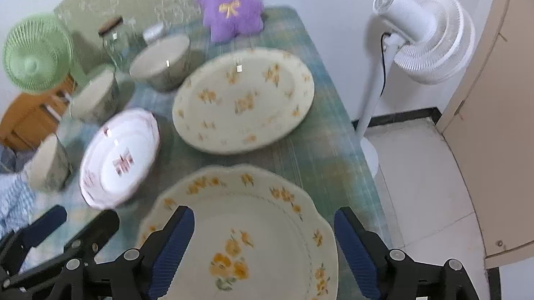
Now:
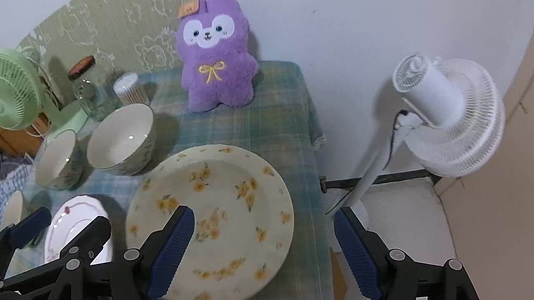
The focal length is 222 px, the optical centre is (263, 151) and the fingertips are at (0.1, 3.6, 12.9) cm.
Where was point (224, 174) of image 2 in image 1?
[252, 68]
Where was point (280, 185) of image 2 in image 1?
[298, 61]
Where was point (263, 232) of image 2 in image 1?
[289, 93]
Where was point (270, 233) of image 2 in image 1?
[296, 91]
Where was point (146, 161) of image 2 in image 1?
[184, 72]
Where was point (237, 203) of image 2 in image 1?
[265, 84]
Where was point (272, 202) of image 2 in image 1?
[294, 72]
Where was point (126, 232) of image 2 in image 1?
[173, 119]
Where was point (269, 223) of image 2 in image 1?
[293, 86]
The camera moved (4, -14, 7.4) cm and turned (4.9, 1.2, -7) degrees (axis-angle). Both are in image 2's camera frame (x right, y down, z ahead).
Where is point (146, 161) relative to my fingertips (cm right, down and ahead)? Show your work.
Match in image 1: (184, 72)
Lens distortion: too large to triangulate
Depth by eye ≈ 29.0 cm
Right of the camera ≈ -16.9 cm
Down from the camera ≈ 1.5 cm
Offset = (right, down, depth) - fingertips = (-16.9, 1.5, 29.0) - (0.1, 3.6, 12.9) = (-17.0, -2.1, 16.1) cm
Is that point where the fingertips would close? no
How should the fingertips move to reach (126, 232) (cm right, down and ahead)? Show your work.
Match in image 1: (173, 119)
Lens distortion: too large to triangulate
Depth by eye ≈ 22.5 cm
Right of the camera ≈ -17.0 cm
Down from the camera ≈ 10.1 cm
Offset = (right, down, depth) - fingertips = (-17.0, 10.1, 22.5) - (0.1, 3.6, 12.9) = (-17.1, 6.5, 9.6) cm
Is that point where the fingertips would close? no
